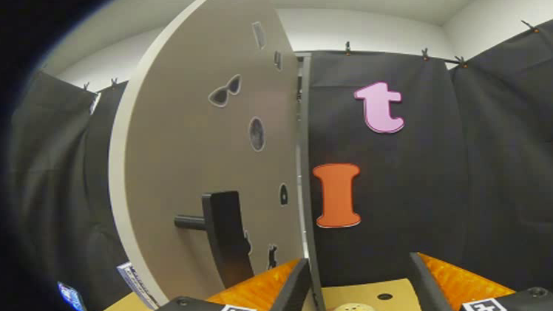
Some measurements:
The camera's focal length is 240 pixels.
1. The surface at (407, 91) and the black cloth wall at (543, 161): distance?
69.9cm
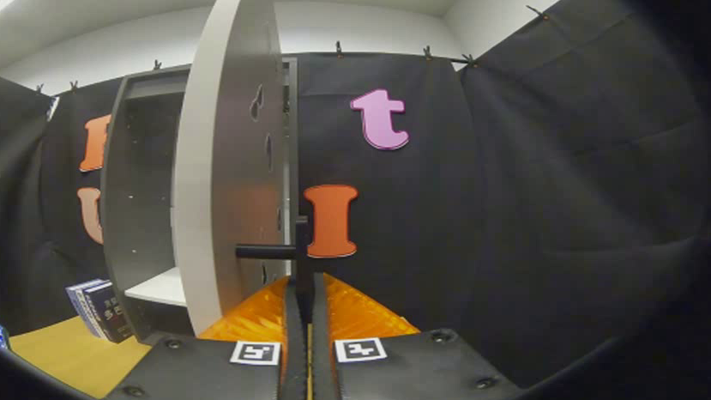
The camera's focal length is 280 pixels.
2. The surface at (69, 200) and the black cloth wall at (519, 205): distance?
185.5cm
